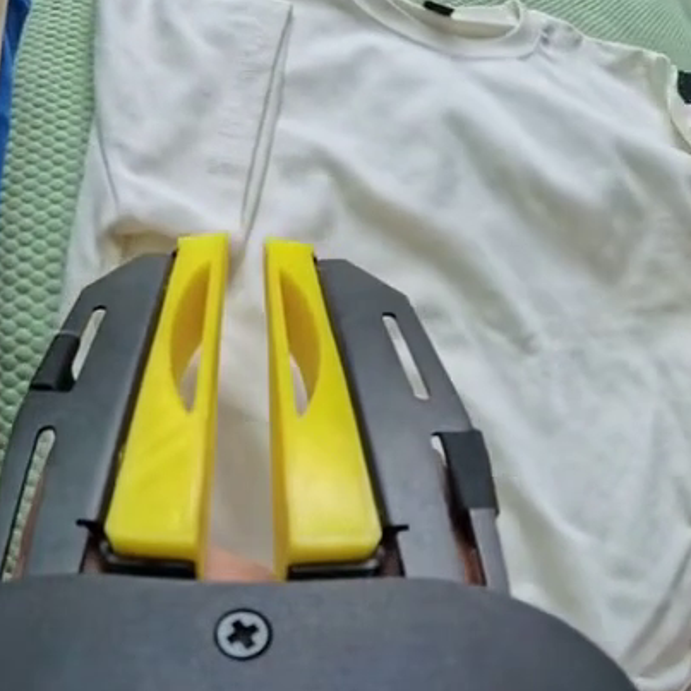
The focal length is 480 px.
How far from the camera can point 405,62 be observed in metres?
0.306

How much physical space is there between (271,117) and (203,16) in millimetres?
101

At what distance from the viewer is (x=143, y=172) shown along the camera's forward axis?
21.8 cm

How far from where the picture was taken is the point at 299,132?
10.13 inches

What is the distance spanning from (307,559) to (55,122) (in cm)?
25.2

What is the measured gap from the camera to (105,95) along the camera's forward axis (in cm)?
22.2

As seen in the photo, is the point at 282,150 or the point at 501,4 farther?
the point at 501,4

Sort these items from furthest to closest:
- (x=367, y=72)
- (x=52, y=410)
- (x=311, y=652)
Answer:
(x=367, y=72) → (x=52, y=410) → (x=311, y=652)

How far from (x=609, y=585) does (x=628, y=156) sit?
1.018ft

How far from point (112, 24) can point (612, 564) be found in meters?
0.440

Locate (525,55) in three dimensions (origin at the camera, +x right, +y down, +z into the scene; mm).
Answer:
(164, -237, 352)

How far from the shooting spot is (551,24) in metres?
0.385

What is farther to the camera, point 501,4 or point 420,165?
point 501,4

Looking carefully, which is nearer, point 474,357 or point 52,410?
point 52,410

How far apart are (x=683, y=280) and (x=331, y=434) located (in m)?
0.358

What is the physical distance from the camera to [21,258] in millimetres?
186

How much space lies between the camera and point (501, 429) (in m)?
0.244

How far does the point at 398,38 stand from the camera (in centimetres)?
31.3

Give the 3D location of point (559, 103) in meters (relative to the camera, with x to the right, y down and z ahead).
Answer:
(0.182, -0.186, 0.343)

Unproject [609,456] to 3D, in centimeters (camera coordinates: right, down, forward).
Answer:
(15.5, 6.8, 26.2)

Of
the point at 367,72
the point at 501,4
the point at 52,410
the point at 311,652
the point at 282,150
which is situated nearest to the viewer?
the point at 311,652

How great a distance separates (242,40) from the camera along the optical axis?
0.871ft

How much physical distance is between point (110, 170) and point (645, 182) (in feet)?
1.274
